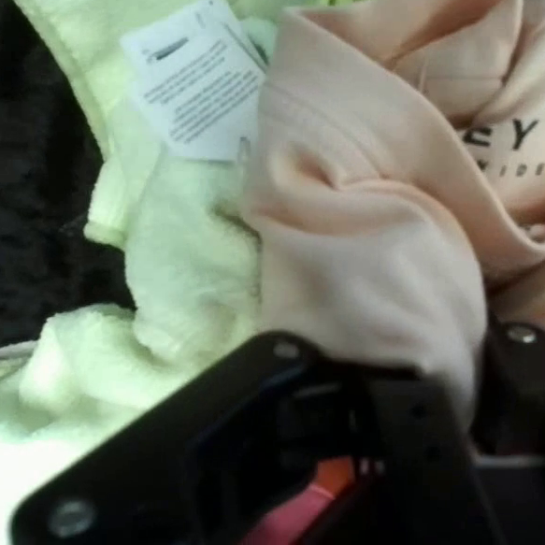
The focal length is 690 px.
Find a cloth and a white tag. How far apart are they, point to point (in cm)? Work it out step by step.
Cloth: pixel (472, 52), depth ≈ 14.4 cm
White tag: pixel (194, 57), depth ≈ 19.9 cm
Difference across the image ≈ 6.7 cm
Depth difference = 19.9 - 14.4 = 5.5 cm
Total distance = √(difference across the image² + depth difference²) = √(6.7² + 5.5²) = 8.7 cm
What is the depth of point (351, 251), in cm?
12.8
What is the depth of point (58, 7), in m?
0.202
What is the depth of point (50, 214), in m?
0.246
